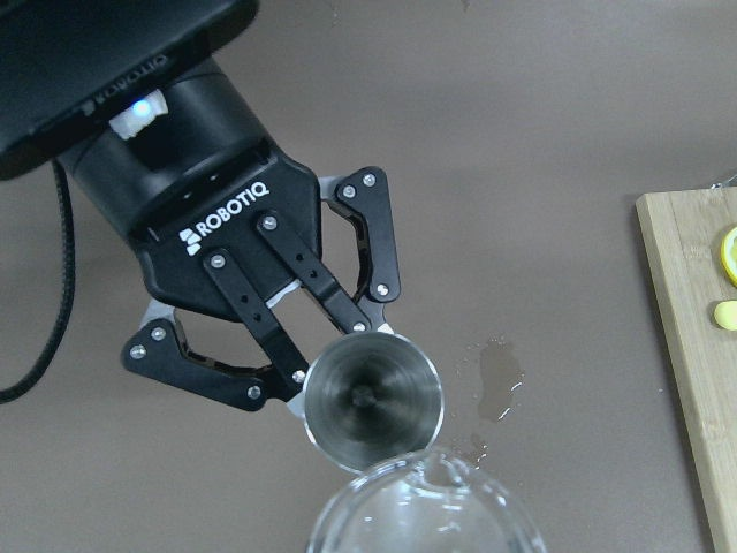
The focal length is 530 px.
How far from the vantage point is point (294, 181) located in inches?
9.09

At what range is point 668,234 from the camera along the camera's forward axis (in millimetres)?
418

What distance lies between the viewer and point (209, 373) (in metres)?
0.220

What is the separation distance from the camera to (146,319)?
0.221 m

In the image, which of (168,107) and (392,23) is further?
(392,23)

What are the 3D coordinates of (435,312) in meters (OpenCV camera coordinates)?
(0.052, 0.030, 0.420)

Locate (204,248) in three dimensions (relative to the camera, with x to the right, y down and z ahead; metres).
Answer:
(-0.069, -0.011, 0.223)

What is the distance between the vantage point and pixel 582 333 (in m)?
0.414

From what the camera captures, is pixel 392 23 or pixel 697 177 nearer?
pixel 697 177

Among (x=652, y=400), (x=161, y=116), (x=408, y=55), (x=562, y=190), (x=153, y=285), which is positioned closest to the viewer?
(x=161, y=116)

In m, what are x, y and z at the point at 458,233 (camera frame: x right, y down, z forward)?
(0.073, -0.034, 0.438)

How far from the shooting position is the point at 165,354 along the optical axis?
21.6 centimetres

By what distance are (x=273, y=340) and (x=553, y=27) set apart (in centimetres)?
43.0

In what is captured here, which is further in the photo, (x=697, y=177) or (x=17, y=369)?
(x=697, y=177)

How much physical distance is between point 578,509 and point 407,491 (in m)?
0.301

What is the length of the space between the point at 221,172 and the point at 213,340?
0.233m

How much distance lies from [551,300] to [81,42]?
369 mm

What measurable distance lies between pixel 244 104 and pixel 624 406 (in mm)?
345

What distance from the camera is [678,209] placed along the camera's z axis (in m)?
0.423

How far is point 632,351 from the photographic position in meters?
0.410

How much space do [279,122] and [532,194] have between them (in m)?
0.227

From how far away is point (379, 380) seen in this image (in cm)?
23.3

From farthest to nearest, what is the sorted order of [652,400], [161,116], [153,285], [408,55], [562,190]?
[408,55], [562,190], [652,400], [153,285], [161,116]
